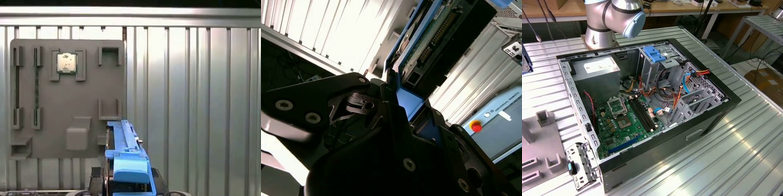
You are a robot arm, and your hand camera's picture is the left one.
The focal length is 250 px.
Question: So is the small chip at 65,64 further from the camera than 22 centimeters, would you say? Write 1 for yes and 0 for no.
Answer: 1

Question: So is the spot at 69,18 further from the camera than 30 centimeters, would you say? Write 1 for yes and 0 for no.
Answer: 1

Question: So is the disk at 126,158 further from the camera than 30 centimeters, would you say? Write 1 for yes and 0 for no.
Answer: 0

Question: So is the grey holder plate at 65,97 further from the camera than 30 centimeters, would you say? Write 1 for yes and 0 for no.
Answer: 1

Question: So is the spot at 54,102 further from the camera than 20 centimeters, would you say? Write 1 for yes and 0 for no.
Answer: 1

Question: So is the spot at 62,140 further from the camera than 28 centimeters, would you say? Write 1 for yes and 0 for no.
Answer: 1

